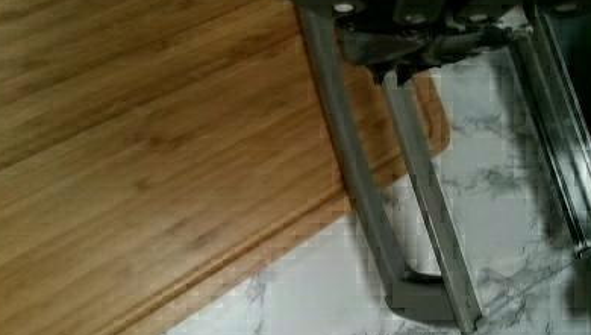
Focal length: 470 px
If I'm looking through this camera, how far away is the point near 359,178, in cm? -> 33 cm.
Which has the lower depth value, the spot at pixel 102,322 or the spot at pixel 481,120? -> The spot at pixel 102,322.
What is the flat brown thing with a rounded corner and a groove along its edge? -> It looks like a wooden cutting board.
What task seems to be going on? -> It isn't clear, as the gripper is over the work area but isn't visibly holding anything.
Find the depth of the spot at pixel 365,129. (Unit: cm) -> 36 cm.
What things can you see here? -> Wooden board, marble-patterned surface, metal gripper parts
